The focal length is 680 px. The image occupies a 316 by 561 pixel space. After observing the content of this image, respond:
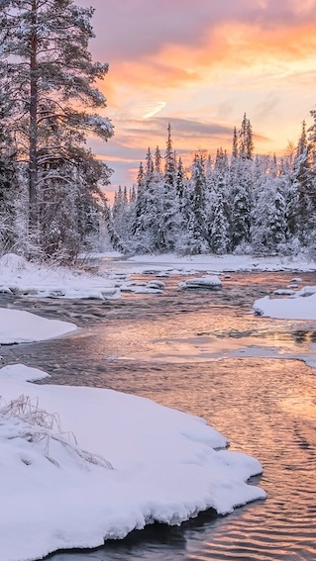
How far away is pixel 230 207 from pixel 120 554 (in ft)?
231

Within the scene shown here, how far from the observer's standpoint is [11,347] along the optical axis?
14749 millimetres

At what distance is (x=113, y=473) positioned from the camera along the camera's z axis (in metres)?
6.20

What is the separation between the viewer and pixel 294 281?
36.8 meters

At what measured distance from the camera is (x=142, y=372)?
472 inches

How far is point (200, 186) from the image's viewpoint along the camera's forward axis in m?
81.5

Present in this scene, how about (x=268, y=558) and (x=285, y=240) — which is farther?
(x=285, y=240)

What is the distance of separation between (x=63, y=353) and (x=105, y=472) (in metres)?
7.91

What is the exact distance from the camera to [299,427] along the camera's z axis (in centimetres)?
879

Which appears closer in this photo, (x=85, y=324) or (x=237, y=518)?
(x=237, y=518)

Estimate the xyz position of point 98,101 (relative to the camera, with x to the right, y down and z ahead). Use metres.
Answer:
(-2.68, -7.98, 31.37)

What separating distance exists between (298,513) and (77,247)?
2843cm

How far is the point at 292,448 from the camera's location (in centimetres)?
790

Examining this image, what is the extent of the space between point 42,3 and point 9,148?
6.88 meters

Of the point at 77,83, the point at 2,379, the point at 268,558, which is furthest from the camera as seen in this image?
the point at 77,83

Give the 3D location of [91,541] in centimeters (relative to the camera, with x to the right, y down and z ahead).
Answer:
(-52, 205, 518)

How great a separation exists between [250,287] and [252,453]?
27.0 metres

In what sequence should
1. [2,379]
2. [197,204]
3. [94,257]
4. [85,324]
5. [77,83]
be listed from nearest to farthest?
[2,379], [85,324], [77,83], [94,257], [197,204]

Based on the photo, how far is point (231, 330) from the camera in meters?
18.4

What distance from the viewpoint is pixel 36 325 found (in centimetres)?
1735

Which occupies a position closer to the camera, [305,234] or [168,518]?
[168,518]

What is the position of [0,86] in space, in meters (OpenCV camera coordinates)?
(-6.96, -8.50, 30.77)

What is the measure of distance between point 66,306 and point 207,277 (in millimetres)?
13128
